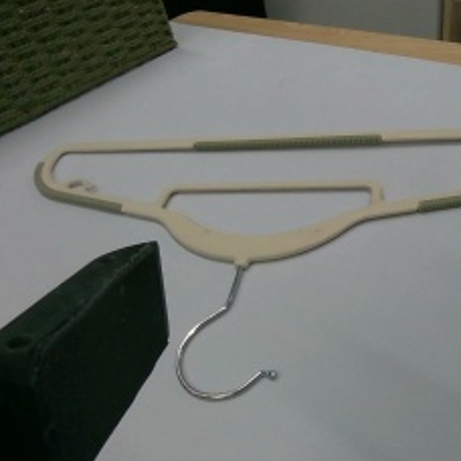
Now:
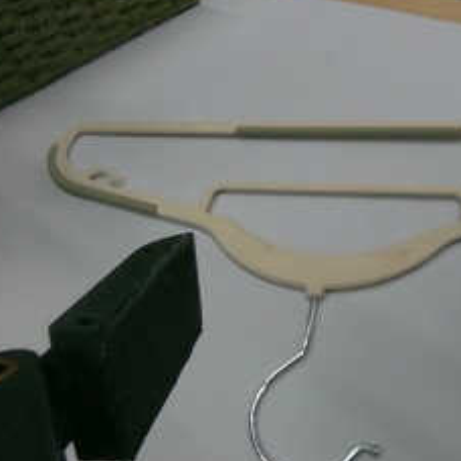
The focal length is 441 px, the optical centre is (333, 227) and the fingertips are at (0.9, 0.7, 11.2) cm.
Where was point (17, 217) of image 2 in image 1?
[4, 219]
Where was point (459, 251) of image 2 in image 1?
[367, 229]
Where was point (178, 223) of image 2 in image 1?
[137, 217]
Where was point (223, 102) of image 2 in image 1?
[187, 124]
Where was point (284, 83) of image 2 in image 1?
[240, 108]
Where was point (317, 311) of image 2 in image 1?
[242, 277]
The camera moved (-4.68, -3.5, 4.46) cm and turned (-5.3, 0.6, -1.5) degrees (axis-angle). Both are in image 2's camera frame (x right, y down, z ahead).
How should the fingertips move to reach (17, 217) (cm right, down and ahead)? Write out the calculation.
In image 1: (4, 219)
Lens distortion: small
Without the rotation = (4, 219) rotated by (5.3, -0.6, 1.5) degrees = (-5, 169)
Shift in y = 169 - 217 = -48 px
Pixels from centre = 169 - 227 = -58 px
Depth = (focal length * move down - pixels from centre * move ahead) / shift = (441 * (-3.5) - (-58) * 4.46) / (-48) = (-1543.5 - (-258.68)) / (-48) = -1284.82 / (-48) = 26.8 cm
Right of the camera ~ -19.4 cm
Down from the camera ~ -0.6 cm
Offset = (right, down, depth) - fingertips = (-19.4, -0.6, 26.8) - (0.9, 0.7, 11.2) = (-20.3, -1.3, 15.6) cm
Would the fingertips close on that exact spot? no
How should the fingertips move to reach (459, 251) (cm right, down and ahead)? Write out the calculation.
In image 1: (367, 229)
Lens distortion: small
Without the rotation = (367, 229) rotated by (5.3, -0.6, 1.5) degrees = (363, 189)
Shift in x = 363 - 459 = -96 px
Pixels from centre = 363 - 333 = 30 px
Depth = (focal length * move right - pixels from centre * move ahead) / shift = (441 * (-4.68) - 30 * 4.46) / (-96) = (-2063.88 - 133.8) / (-96) = -2197.68 / (-96) = 22.9 cm
Right of the camera = (x - centre x) * depth / focal length = (459 - 333) * 22.9 / 441 = 6.5 cm
Down from the camera = (y - centre y) * depth / focal length = (251 - 227) * 22.9 / 441 = 1.2 cm
Offset = (right, down, depth) - fingertips = (6.5, 1.2, 22.9) - (0.9, 0.7, 11.2) = (5.6, 0.5, 11.7) cm
Would the fingertips close on that exact spot? no
